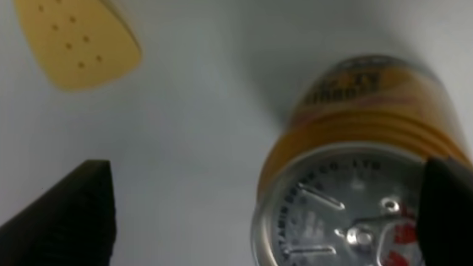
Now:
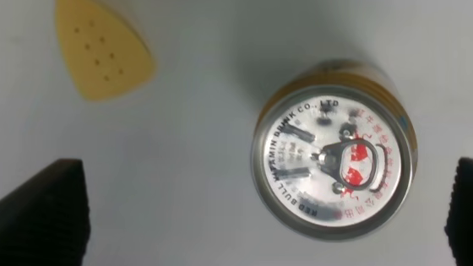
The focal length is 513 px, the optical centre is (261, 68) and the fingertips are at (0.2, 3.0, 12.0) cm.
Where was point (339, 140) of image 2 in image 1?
[379, 213]
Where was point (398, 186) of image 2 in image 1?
out of view
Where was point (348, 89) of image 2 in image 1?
[393, 151]
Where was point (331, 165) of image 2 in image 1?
[365, 245]
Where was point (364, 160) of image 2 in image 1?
[412, 245]
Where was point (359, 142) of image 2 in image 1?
[407, 220]
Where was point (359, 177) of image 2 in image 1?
out of view
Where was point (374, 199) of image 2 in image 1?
out of view
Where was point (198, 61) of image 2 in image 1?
[195, 49]
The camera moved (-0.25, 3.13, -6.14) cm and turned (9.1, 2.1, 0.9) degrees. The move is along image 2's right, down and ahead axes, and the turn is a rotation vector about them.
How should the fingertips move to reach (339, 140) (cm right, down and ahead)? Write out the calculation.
Match in image 1: (379, 213)
Lens distortion: small
With the camera's turn undone = (379, 213) rotated by (-9.1, -2.1, -0.9) degrees = (369, 302)
Disparity in y = 302 − 140 = 162 px
Pixels from centre = 302 − 68 = 234 px
Depth = (focal length × move down − pixels from centre × move ahead) ÷ disparity = (513 × 3.13 − 234 × (-6.14)) ÷ 162 = (1605.69 − (-1436.76)) ÷ 162 = 3042.45 ÷ 162 = 18.8 cm
Right of the camera = (x − centre x) × depth ÷ focal length = (339 − 261) × 18.8 ÷ 513 = 2.9 cm
Down from the camera = (y − centre y) × depth ÷ focal length = (140 − 68) × 18.8 ÷ 513 = 2.6 cm
Offset = (right, down, depth) − fingertips = (2.9, 2.6, 18.8) − (0.2, 3.0, 12.0) = (2.7, -0.4, 6.8) cm
Between the fingers? no
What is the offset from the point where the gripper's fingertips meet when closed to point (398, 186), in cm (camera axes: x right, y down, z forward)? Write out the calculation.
Match in image 1: out of view, so can't triangulate
Estimated depth ≈ 18.4 cm
Right of the camera = (x − centre x) × depth ÷ focal length = (398 − 261) × 18.4 ÷ 513 = 4.9 cm
Down from the camera = (y − centre y) × depth ÷ focal length = (186 − 68) × 18.4 ÷ 513 = 4.2 cm
Offset = (right, down, depth) − fingertips = (4.9, 4.2, 18.4) − (0.2, 3.0, 12.0) = (4.7, 1.2, 6.4) cm
Between the fingers? no
